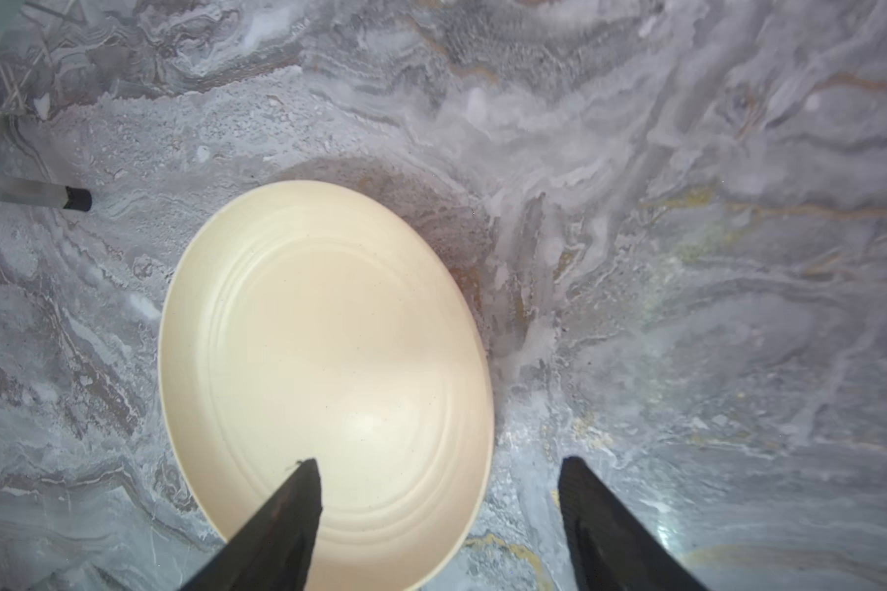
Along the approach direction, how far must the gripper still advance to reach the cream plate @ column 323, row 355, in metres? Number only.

0.091

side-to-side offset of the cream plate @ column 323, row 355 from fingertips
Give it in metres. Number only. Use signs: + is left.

0.066

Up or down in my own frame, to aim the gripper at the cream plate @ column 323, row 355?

down

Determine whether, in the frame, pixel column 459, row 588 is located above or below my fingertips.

below

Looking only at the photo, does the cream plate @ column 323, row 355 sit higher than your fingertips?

yes

